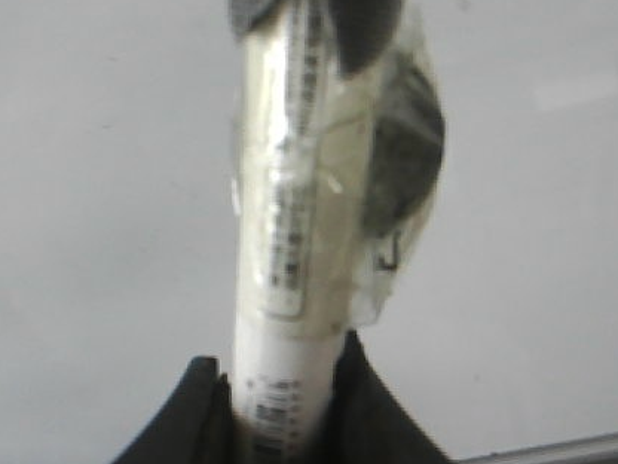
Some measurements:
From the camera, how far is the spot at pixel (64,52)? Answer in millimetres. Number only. 193
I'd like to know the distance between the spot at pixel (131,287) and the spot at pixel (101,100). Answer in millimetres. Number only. 74
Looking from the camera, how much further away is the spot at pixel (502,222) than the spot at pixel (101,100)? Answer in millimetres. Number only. 43
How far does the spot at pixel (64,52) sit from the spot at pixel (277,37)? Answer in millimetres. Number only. 133
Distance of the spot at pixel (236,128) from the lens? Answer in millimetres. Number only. 89
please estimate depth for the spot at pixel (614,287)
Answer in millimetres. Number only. 273
